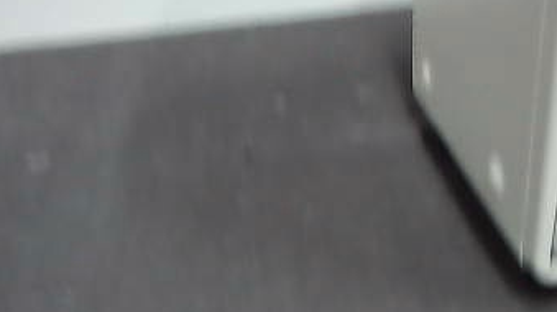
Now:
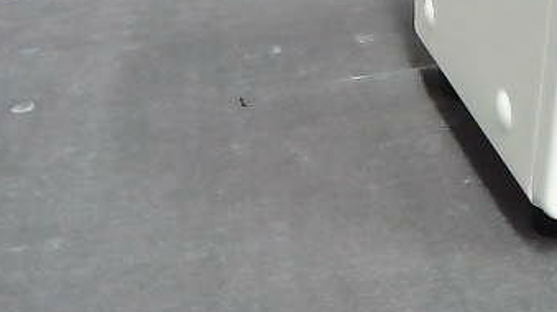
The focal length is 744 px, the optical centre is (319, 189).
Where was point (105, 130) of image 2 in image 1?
[118, 183]
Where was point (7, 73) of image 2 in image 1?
[22, 125]
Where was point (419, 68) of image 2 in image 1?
[418, 122]
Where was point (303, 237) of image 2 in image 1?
[306, 291]
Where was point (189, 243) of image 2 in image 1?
[199, 297]
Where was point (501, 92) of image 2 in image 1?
[493, 157]
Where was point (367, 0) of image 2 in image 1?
[367, 55]
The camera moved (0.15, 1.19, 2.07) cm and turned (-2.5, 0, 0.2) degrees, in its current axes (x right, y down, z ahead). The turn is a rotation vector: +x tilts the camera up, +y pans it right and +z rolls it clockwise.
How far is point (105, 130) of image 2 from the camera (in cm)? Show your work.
Match in image 1: (118, 183)
Lens distortion: small
Corrected for the turn = (118, 183) rotated by (2.5, 0, -0.2) degrees = (118, 151)
Disparity in y = 151 − 130 = 21 px
Pixels from centre = 151 − 189 = -38 px
Depth = (focal length × move down − pixels from centre × move ahead) ÷ disparity = (744 × 1.19 − (-38) × 2.07) ÷ 21 = (885.36 − (-78.66)) ÷ 21 = 964.02 ÷ 21 = 45.9 cm
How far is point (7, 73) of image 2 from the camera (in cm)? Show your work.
Match in image 1: (22, 125)
Lens distortion: small
Corrected for the turn = (22, 125) rotated by (2.5, 0, -0.2) degrees = (20, 93)
Disparity in y = 93 − 73 = 20 px
Pixels from centre = 93 − 189 = -96 px
Depth = (focal length × move down − pixels from centre × move ahead) ÷ disparity = (744 × 1.19 − (-96) × 2.07) ÷ 20 = (885.36 − (-198.72)) ÷ 20 = 1084.08 ÷ 20 = 54.2 cm
